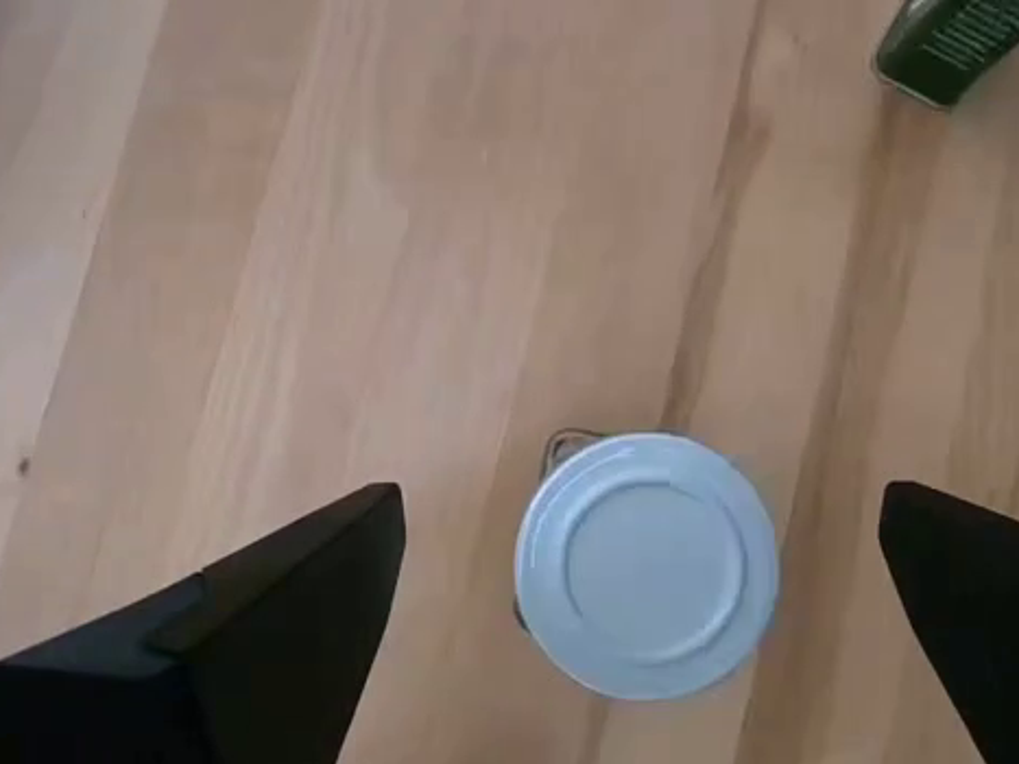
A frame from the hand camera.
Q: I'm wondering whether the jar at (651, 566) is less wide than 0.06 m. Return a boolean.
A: true
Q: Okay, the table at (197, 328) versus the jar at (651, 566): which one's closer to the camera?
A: It looks like the jar is nearer.
